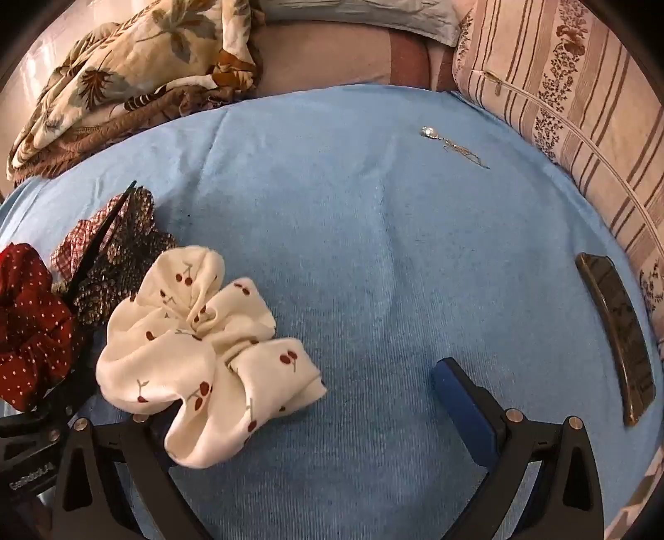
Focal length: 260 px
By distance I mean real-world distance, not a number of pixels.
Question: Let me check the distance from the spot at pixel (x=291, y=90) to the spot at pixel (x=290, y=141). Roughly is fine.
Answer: The straight-line distance between the spot at pixel (x=291, y=90) and the spot at pixel (x=290, y=141) is 25 centimeters.

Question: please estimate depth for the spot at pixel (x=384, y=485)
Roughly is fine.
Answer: The spot at pixel (x=384, y=485) has a depth from the camera of 8 centimeters.

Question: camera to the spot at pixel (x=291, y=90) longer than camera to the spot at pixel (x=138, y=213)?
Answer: yes

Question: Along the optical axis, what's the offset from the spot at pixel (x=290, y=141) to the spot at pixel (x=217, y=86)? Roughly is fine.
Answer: From the viewpoint, the spot at pixel (x=217, y=86) is farther than the spot at pixel (x=290, y=141) by approximately 8 centimeters.

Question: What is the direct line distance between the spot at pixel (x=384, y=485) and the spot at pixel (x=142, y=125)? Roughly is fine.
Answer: Taking depth into account, the spot at pixel (x=384, y=485) and the spot at pixel (x=142, y=125) are 56 centimeters apart.

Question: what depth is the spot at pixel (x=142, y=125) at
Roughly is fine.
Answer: Relative to the camera, the spot at pixel (x=142, y=125) sits at a depth of 30 centimeters.

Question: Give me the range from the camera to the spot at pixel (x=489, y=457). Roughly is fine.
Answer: The estimated depth of the spot at pixel (x=489, y=457) from the camera is 5 centimeters.

